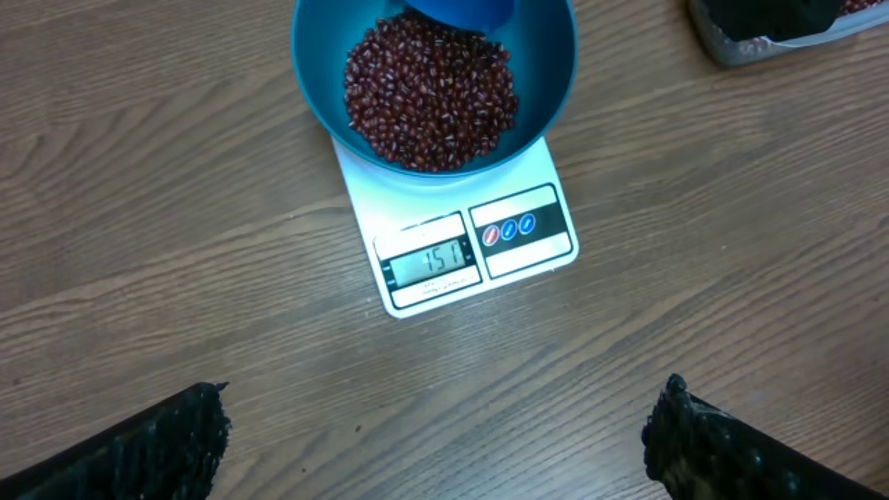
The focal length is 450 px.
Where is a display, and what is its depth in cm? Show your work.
Pixel: (436, 259)
Endpoints: (393, 274), (462, 251)
Size in pixels = sqrt((462 - 393)^2 + (274 - 251)^2) = 73 px
Physical size ≈ 5.3 cm
Depth = focal length * physical size / size in pixels = 450 * 5.3 / 73 = 32.7 cm
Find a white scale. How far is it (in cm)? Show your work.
Pixel: (467, 234)
Endpoints: (362, 231), (556, 172)
Size in pixels = sqrt((556 - 362)^2 + (231 - 172)^2) = 203 px
Physical size ≈ 15.2 cm
Depth = focal length * physical size / size in pixels = 450 * 15.2 / 203 = 33.7 cm
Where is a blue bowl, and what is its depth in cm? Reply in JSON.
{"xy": [331, 21], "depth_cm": 29.1}
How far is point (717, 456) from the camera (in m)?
0.08
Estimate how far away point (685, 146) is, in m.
0.37
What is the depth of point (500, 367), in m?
0.35
